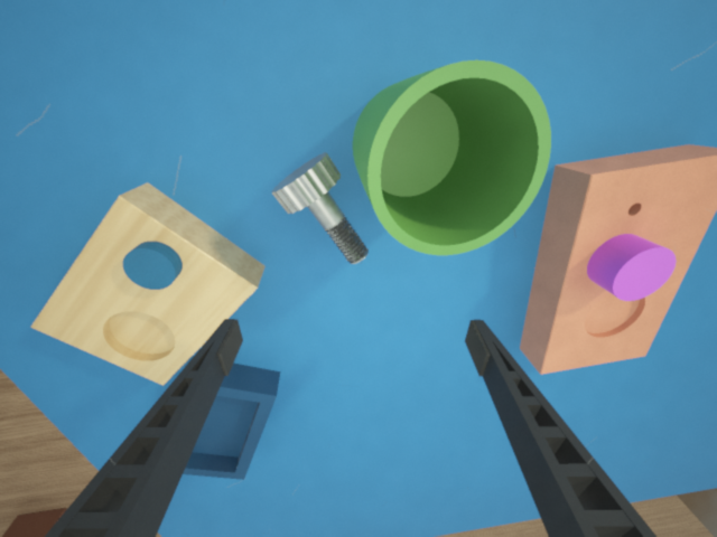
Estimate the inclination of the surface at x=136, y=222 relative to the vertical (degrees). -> Approx. 90°
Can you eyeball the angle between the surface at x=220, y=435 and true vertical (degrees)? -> Approx. 90°
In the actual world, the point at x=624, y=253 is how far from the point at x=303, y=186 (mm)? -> Approx. 148 millimetres
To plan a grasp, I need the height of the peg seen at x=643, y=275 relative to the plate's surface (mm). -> Approx. 16 millimetres
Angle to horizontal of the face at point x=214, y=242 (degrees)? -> Approx. 90°
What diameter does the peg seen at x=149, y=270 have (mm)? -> Approx. 20 millimetres
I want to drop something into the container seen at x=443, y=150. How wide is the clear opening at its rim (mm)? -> Approx. 46 millimetres
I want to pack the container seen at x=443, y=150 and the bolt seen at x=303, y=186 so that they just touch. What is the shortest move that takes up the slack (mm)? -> Approx. 7 millimetres
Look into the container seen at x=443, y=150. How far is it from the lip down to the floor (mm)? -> Approx. 55 millimetres
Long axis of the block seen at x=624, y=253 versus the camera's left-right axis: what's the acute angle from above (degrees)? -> Approx. 83°
